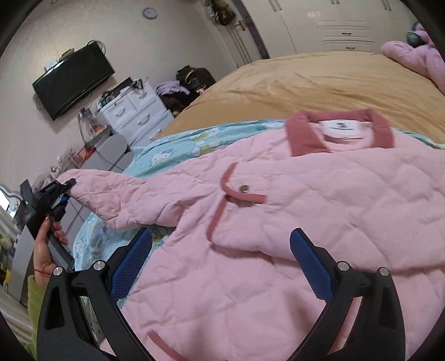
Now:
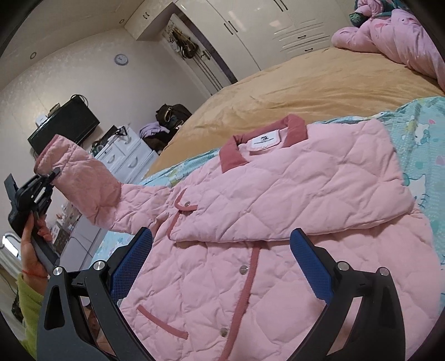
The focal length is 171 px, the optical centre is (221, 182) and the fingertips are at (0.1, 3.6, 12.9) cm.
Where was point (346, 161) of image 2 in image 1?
[438, 189]
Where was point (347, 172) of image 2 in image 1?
[441, 202]
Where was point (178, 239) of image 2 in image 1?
[229, 246]
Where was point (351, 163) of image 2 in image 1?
[441, 193]
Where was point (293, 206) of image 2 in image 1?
[407, 231]
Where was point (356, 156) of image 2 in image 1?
out of view
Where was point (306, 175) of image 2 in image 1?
[413, 193]
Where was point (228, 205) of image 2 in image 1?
[328, 211]
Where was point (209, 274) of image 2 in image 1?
[283, 309]
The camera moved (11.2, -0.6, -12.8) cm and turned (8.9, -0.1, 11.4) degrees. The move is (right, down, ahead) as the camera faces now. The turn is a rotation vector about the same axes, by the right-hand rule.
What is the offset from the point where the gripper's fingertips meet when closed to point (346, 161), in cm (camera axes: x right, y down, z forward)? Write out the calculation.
In image 1: (438, 189)
Lens distortion: too large to triangulate
Depth by eye ≈ 20.9 cm
Right of the camera ≈ 19.2 cm
Down from the camera ≈ -3.2 cm
From the fingertips = (right, down, depth) - fingertips = (19.2, -3.2, 20.9) - (0.1, 3.6, 12.9) = (19.1, -6.8, 8.0) cm
Between the fingers? no
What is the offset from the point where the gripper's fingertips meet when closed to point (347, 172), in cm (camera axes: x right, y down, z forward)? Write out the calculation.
In image 1: (441, 202)
Lens distortion: too large to triangulate
Depth by eye ≈ 19.7 cm
Right of the camera ≈ 18.3 cm
Down from the camera ≈ -1.5 cm
From the fingertips = (right, down, depth) - fingertips = (18.3, -1.5, 19.7) - (0.1, 3.6, 12.9) = (18.2, -5.1, 6.8) cm
Between the fingers? no
